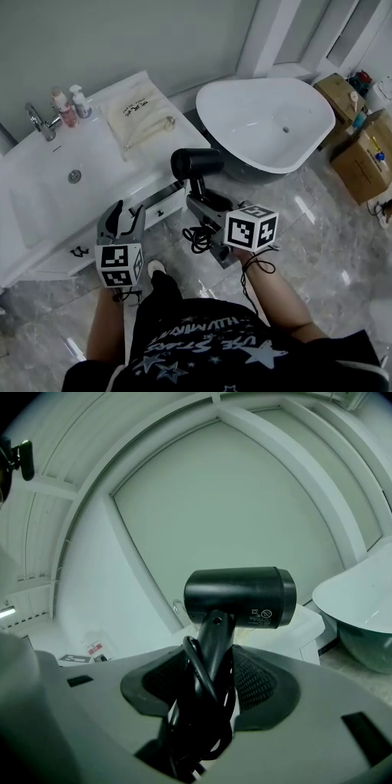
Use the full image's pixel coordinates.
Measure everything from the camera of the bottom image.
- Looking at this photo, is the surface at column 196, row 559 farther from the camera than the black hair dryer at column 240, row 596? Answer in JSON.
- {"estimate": true}
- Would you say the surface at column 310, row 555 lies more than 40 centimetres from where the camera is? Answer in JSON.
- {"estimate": true}
